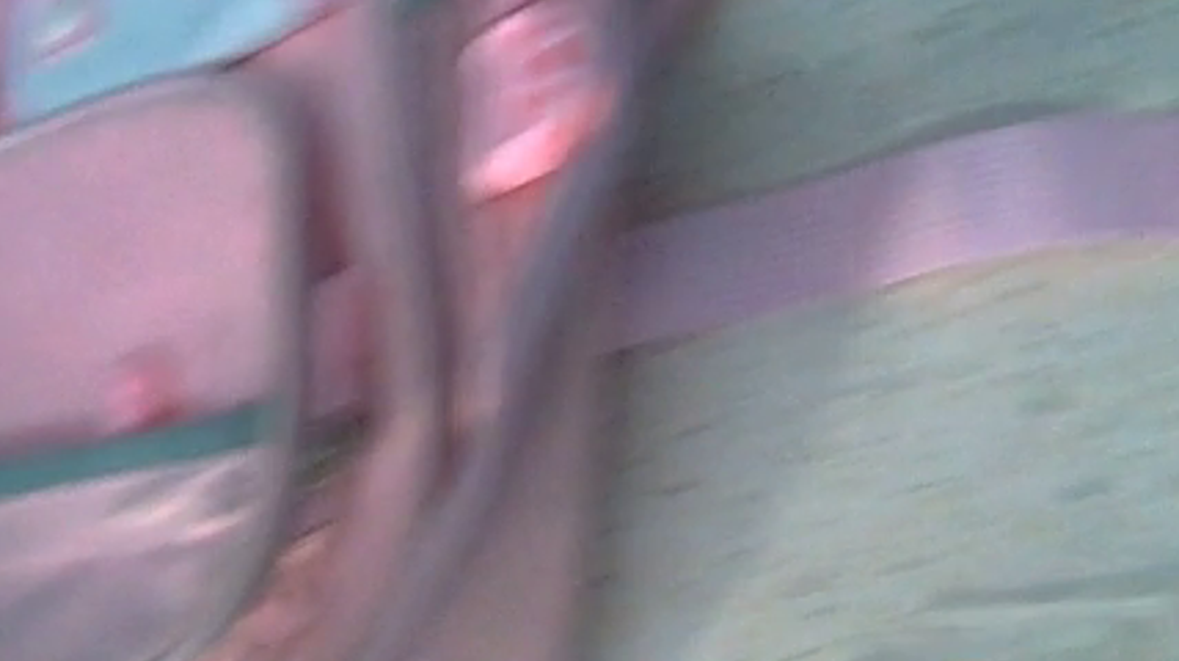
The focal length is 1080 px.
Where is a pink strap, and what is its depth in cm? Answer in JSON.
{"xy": [943, 207], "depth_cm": 21.9}
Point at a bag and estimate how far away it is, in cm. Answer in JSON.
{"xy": [37, 348], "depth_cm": 25.5}
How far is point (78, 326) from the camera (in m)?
0.250
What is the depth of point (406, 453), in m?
0.211
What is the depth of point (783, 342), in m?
0.231
